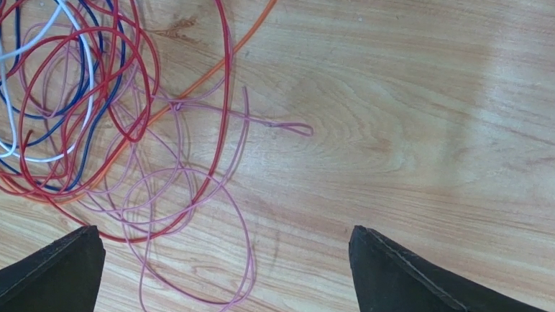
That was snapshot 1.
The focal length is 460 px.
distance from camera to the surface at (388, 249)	0.119 m
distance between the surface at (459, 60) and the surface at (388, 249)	0.109 m
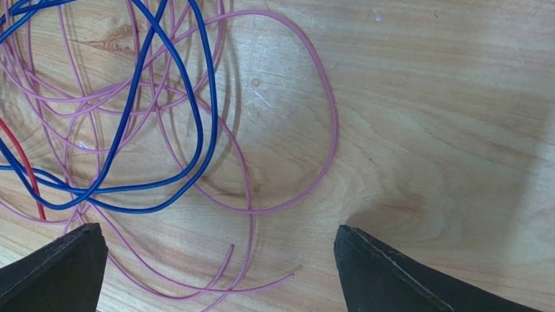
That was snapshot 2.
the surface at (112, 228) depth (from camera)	0.180 m
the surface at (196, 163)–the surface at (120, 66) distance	0.044 m
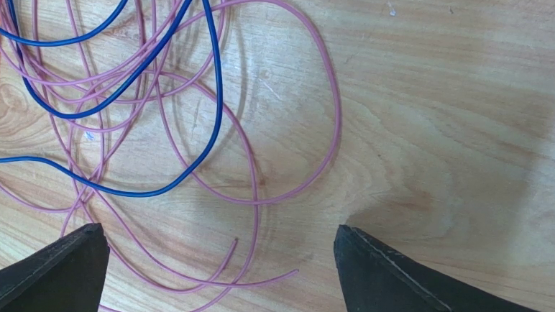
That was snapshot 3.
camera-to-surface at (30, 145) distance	0.183 m
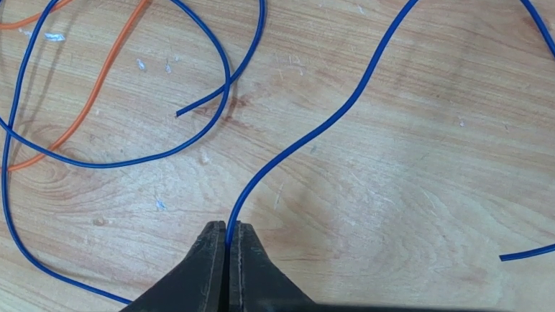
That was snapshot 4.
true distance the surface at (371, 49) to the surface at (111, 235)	0.123 m
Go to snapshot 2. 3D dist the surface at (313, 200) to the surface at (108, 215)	0.084 m
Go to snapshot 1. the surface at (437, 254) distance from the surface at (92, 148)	0.191 m
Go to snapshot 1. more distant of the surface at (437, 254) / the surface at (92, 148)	The surface at (92, 148)
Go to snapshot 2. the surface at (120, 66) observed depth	0.162 m
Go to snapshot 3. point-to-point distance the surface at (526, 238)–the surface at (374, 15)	0.077 m
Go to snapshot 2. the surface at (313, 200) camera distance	0.154 m
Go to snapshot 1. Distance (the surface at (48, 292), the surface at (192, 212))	0.151 m
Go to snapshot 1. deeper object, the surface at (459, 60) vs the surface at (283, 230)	The surface at (283, 230)
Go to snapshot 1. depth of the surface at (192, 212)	0.249 m
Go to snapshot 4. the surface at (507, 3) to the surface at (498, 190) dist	0.065 m
